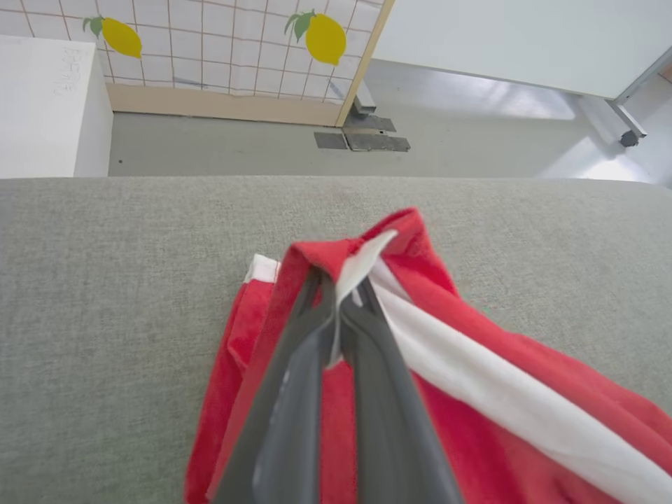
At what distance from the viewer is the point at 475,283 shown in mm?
218

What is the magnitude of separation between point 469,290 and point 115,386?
188mm

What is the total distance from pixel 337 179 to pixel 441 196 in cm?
8.3

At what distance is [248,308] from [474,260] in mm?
153

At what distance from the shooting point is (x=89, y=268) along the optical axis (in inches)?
5.87

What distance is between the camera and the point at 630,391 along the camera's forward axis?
0.20 m

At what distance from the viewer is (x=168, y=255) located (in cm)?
16.4

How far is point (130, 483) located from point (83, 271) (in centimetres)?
8.9

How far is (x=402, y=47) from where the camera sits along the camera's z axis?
2.765 ft

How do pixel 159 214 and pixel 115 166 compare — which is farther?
pixel 115 166

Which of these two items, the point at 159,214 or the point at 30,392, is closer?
the point at 30,392

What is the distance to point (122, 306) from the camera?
14.5cm

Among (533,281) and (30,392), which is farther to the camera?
(533,281)

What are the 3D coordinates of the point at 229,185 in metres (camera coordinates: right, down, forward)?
(-0.067, -0.042, 0.209)

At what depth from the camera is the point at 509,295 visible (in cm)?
22.2

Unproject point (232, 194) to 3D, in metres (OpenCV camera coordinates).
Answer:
(-0.063, -0.035, 0.203)

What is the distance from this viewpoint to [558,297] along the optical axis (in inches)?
9.27

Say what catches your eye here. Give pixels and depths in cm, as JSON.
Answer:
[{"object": "lemon-printed screen", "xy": [213, 48], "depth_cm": 55.4}]
